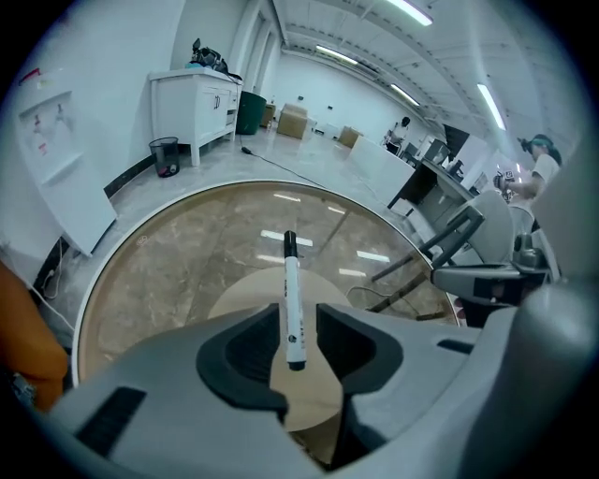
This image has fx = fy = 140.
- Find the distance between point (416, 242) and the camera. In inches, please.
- 51.7in
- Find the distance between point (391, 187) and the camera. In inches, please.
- 89.0in
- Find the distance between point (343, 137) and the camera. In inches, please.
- 172.7in
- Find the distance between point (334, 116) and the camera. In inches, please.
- 162.2in
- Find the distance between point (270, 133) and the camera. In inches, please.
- 95.1in
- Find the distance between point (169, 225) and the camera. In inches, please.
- 6.4in
